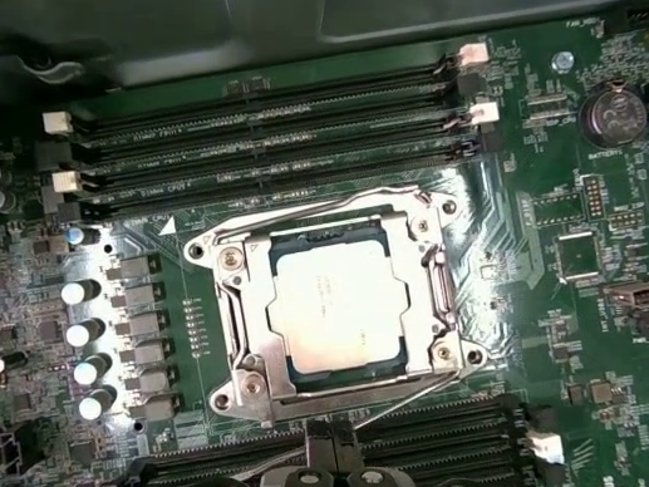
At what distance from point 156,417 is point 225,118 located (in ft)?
0.360

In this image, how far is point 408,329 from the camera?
17.9cm

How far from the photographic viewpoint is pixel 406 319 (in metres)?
0.179

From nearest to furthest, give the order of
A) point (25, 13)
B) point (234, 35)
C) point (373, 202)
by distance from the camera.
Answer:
point (25, 13), point (234, 35), point (373, 202)

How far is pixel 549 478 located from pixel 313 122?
0.146m

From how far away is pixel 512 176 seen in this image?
189 mm

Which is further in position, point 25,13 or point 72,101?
point 72,101

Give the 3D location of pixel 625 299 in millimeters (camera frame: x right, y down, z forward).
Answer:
(107, 20, 183)

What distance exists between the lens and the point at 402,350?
0.587 feet

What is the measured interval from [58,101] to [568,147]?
19.0cm

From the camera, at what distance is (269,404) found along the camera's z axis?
17.9 centimetres

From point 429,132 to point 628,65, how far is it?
81 millimetres

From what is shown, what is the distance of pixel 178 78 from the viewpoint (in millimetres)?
182

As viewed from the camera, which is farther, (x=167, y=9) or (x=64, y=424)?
(x=64, y=424)

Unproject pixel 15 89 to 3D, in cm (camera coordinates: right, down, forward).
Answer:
(-10.6, -5.3, 16.3)

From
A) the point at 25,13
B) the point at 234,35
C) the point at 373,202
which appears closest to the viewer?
the point at 25,13

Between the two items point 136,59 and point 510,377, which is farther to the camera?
point 510,377

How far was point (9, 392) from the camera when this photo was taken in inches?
6.88

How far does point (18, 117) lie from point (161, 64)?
2.29 inches

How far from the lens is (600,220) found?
0.629 ft

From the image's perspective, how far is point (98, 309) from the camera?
177 millimetres

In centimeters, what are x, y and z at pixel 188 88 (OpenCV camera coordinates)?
(-5.0, -5.7, 17.9)

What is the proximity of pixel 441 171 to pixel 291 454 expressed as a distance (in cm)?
11.6
